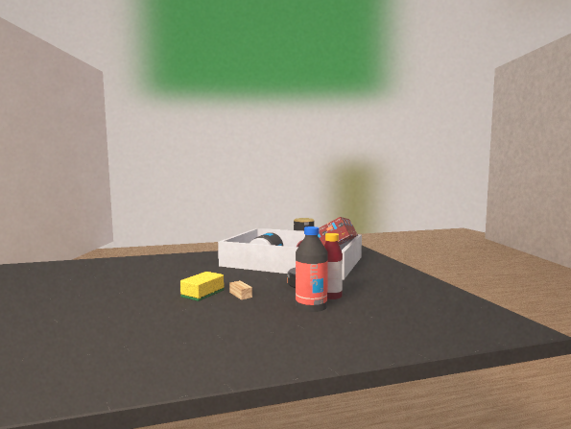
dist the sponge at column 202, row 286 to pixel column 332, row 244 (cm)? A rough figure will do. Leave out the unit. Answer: 31
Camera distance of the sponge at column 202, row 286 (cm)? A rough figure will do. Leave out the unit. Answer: 81
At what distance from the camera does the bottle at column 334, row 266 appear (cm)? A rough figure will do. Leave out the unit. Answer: 81
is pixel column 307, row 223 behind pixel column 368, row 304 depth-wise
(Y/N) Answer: Y
